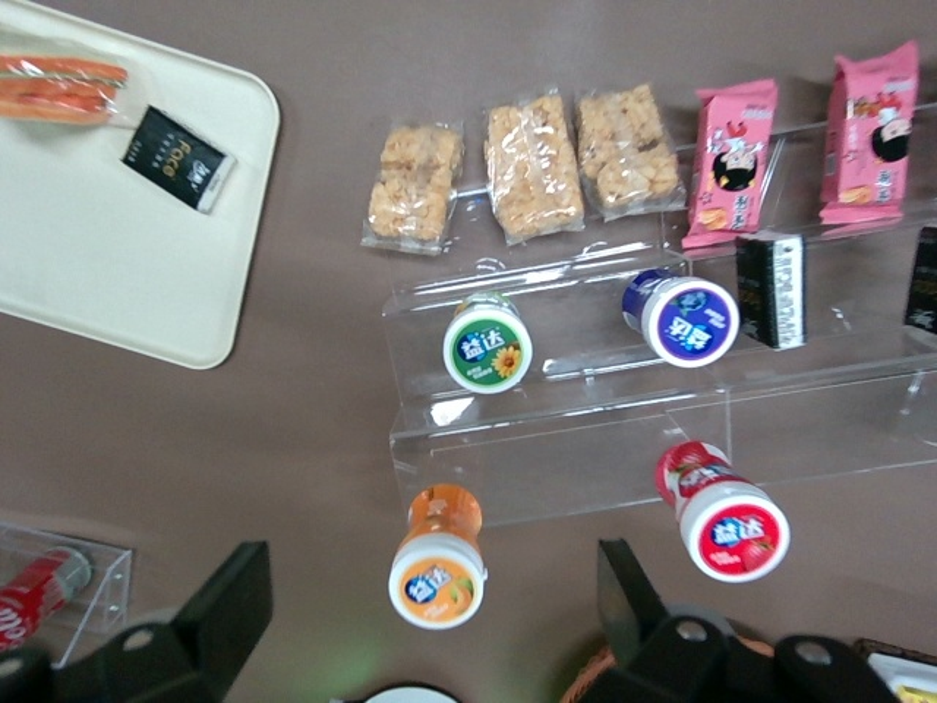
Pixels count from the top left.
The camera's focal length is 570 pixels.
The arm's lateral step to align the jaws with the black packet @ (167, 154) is 24.5 cm left.
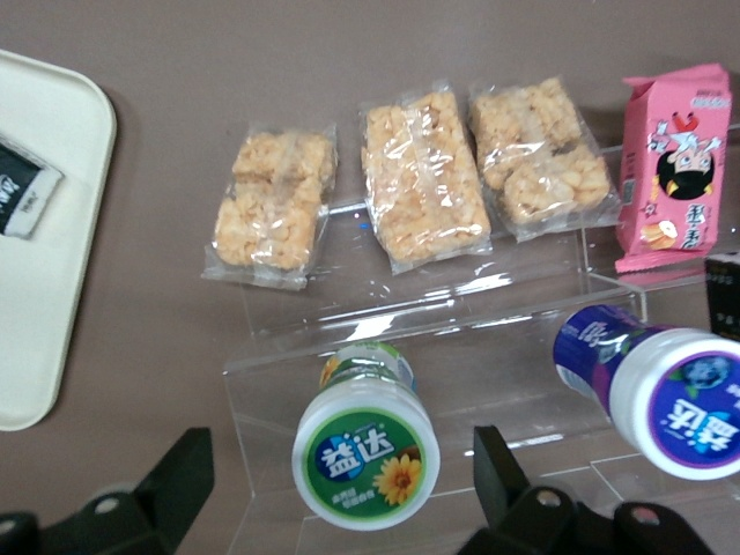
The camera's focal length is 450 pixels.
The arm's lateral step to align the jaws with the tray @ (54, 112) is 21.9 cm left.
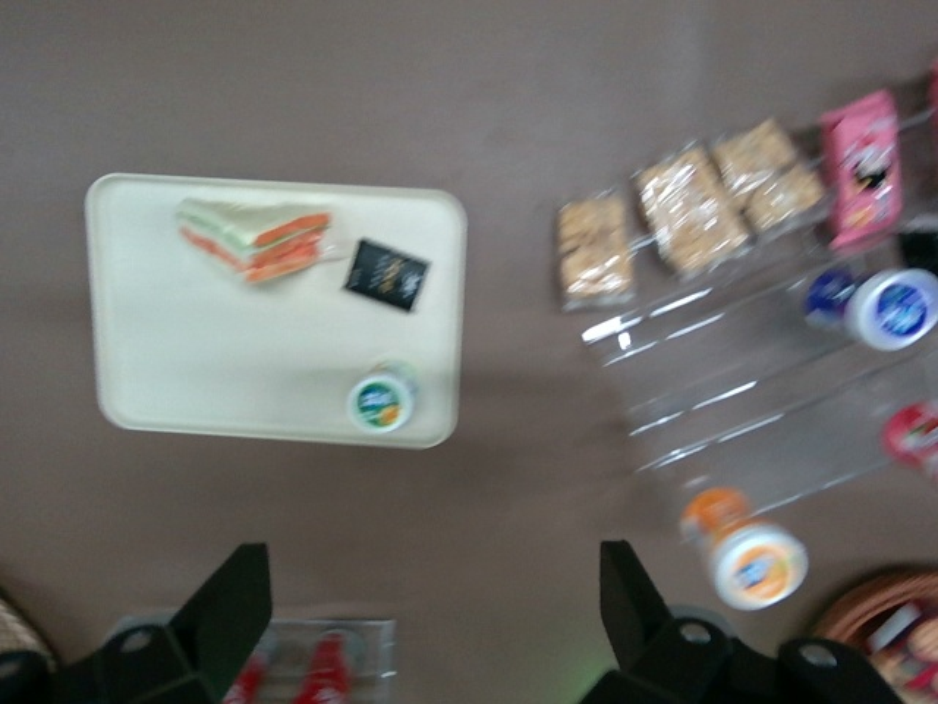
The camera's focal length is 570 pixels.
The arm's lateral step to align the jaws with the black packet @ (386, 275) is 7.9 cm left.
